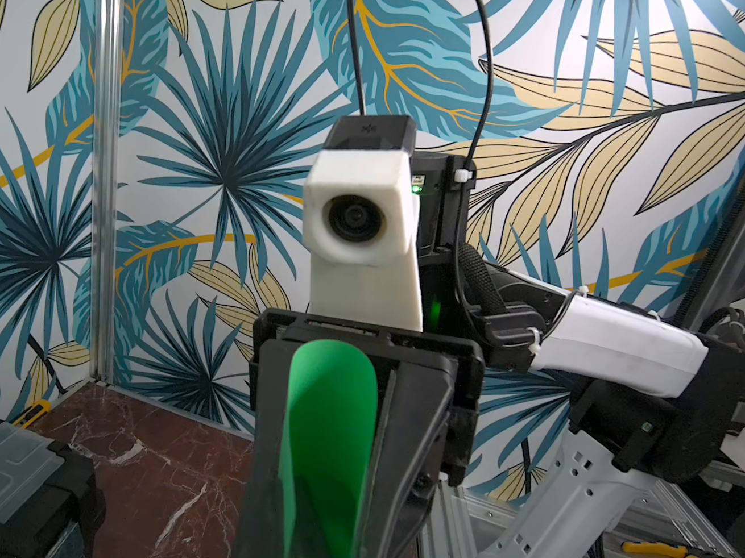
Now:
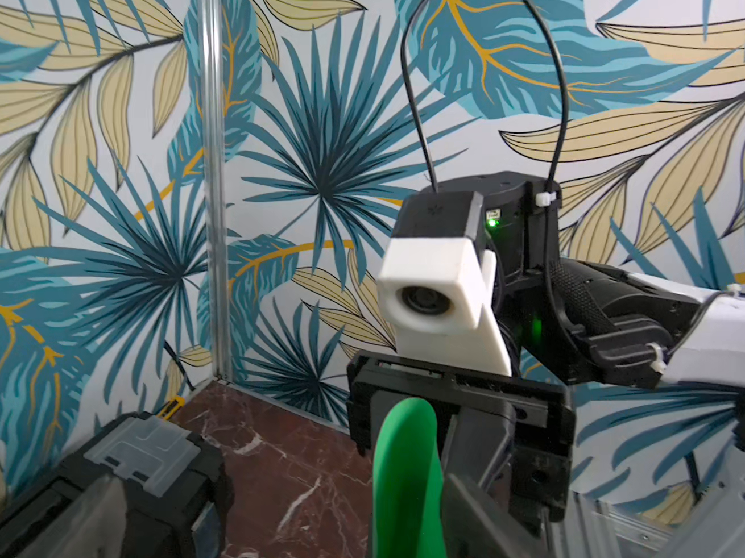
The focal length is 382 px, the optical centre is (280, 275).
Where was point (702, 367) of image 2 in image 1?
[560, 354]
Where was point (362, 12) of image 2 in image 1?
[278, 2]
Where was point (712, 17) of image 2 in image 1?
[560, 73]
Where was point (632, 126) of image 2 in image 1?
[499, 155]
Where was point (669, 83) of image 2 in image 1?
[528, 122]
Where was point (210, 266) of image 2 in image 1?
[93, 251]
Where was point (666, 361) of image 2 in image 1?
[540, 345]
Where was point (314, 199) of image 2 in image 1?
[218, 189]
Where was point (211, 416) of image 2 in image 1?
[84, 422]
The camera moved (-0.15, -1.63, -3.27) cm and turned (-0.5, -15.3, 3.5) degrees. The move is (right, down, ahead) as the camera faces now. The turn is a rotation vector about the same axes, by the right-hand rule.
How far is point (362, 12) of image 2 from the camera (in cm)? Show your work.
In image 1: (278, 2)
Lens distortion: small, but non-square pixels can throw off triangulation
Estimated depth ≈ 62.9 cm
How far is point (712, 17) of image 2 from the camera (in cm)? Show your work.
In image 1: (560, 73)
Lens distortion: small, but non-square pixels can throw off triangulation
Estimated depth ≈ 45.2 cm
